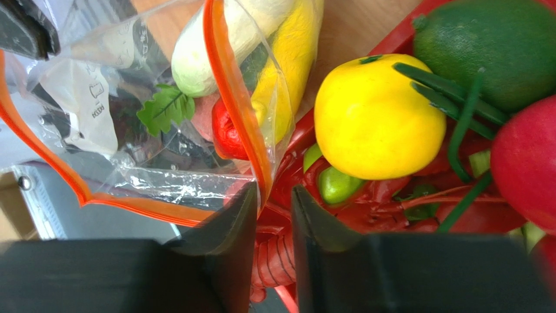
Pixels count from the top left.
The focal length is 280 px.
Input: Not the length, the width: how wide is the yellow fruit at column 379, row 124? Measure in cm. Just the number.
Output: 7.1
